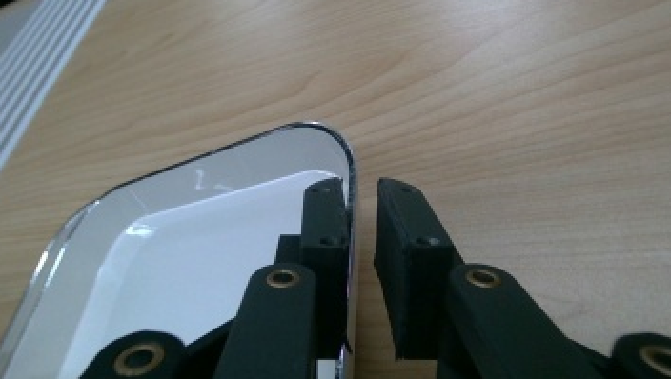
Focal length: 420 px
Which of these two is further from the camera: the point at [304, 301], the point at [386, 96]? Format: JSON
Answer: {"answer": "point at [386, 96]"}
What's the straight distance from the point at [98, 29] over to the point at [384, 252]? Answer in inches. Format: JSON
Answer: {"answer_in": 16.5}
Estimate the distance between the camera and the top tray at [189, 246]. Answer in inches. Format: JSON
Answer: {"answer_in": 7.4}
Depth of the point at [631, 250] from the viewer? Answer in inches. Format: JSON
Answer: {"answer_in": 4.9}
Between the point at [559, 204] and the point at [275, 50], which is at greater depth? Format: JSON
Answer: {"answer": "point at [275, 50]"}
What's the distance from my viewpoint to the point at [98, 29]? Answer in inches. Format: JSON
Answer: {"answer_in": 15.5}
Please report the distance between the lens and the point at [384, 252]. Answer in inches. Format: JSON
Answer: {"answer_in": 3.7}
